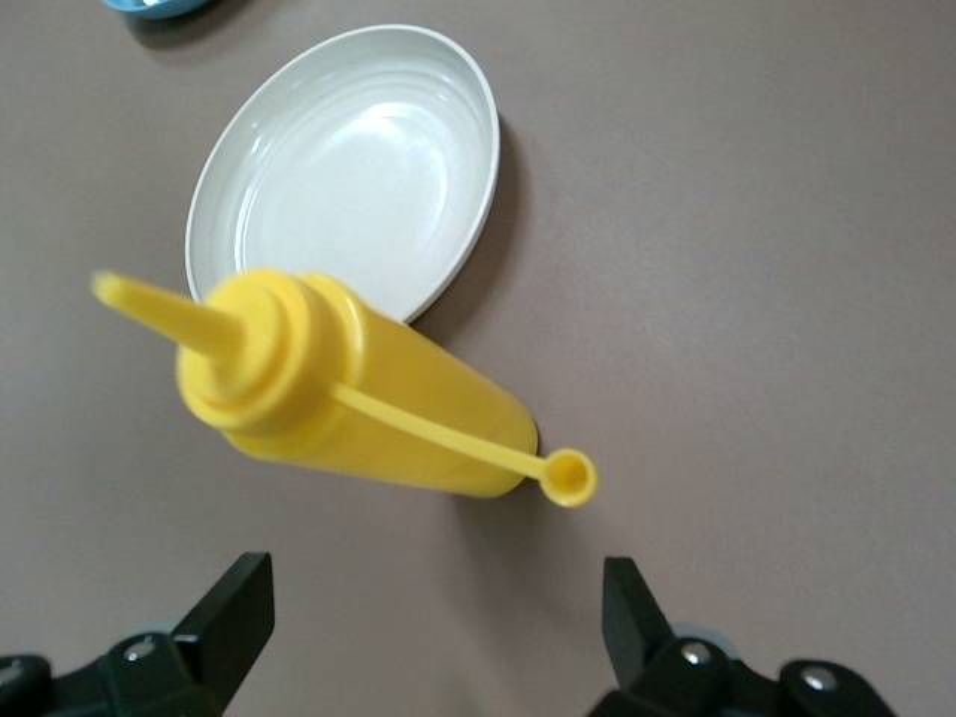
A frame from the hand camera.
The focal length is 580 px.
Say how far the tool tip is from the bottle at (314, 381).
0.07 m
